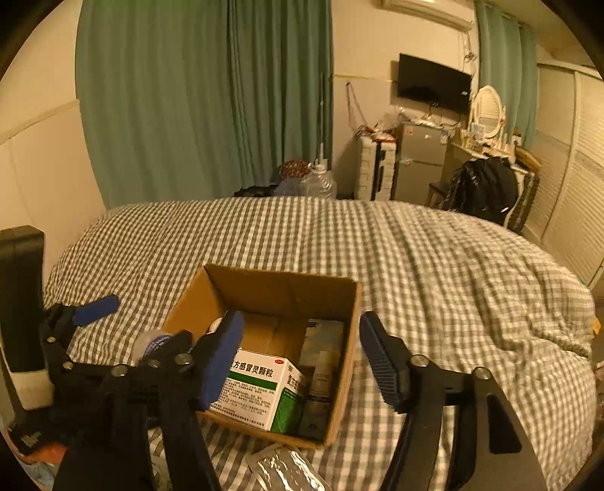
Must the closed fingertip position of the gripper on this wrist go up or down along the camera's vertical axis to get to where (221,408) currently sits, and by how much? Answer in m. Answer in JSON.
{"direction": "down", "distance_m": 0.118}

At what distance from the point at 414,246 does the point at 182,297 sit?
1.390ft

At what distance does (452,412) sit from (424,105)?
7.448 ft

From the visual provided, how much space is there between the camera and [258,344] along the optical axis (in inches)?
12.89

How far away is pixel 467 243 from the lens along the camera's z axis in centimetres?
42.5

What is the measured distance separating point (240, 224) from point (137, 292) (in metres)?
0.296

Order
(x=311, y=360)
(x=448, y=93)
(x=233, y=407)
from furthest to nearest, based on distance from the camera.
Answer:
(x=448, y=93), (x=311, y=360), (x=233, y=407)

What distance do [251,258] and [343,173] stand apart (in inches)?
76.11

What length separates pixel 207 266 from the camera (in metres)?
0.317

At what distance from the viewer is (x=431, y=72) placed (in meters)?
1.341

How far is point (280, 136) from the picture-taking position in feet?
6.818

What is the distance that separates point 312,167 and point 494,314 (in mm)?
1609

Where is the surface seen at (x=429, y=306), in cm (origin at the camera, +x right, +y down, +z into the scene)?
(20.8, 8.7, 33.3)

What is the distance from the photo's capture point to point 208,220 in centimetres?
58.5

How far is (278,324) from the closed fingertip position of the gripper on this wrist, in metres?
0.237

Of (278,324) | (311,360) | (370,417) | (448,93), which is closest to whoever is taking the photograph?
(370,417)

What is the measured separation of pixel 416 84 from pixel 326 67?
81.8cm

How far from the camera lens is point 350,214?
54.1 centimetres

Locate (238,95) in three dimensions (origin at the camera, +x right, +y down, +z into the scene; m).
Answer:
(-0.606, -1.481, 1.762)

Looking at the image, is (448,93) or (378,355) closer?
(378,355)

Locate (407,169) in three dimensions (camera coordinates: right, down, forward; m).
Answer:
(0.847, -0.678, 1.650)

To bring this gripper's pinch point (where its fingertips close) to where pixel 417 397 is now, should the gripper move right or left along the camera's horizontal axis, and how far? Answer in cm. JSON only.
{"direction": "right", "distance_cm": 4.0}

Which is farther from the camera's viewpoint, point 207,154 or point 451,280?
point 207,154

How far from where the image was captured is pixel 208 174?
165.5 cm

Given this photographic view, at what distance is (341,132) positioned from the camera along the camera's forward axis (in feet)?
6.337

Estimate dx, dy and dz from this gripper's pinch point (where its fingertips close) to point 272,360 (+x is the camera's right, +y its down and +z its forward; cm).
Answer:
(-3.1, 7.1, 8.5)

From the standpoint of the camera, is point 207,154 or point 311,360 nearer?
point 311,360
